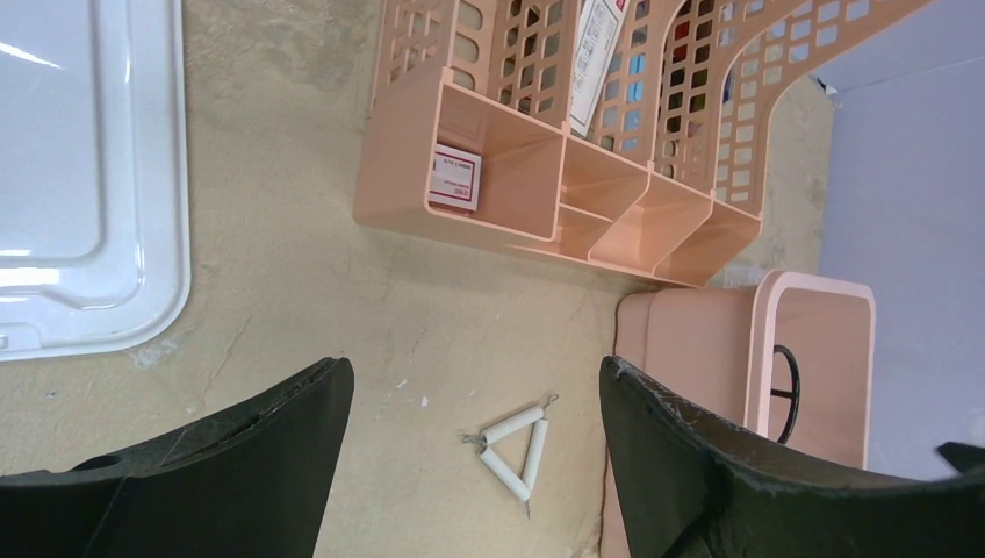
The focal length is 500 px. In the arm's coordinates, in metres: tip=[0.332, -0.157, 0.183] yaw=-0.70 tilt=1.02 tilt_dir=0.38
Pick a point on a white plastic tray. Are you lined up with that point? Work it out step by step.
White plastic tray: at (116, 174)
Going straight down, the gripper lands at: (301, 332)
Error right in the picture ≈ -0.086 m
Error up in the picture ≈ 0.074 m
Picture right, in the arm's axes = (cos(yaw), sin(yaw)) = (cos(-0.70), sin(-0.70)) = (0.765, -0.644)
Picture up, in the arm's axes = (-sin(yaw), cos(yaw)) = (0.644, 0.765)
Move = error right × picture right + error up × picture up = -0.086 × (0.765, -0.644) + 0.074 × (0.644, 0.765) = (-0.018, 0.112) m
Target = tip + move = (0.332, -0.157) + (-0.018, 0.112) = (0.314, -0.045) m
Distance to move = √((-0.018)² + 0.112²) = 0.113 m
Lined up (within 0.02 m)? 0.113 ≥ 0.02, so no
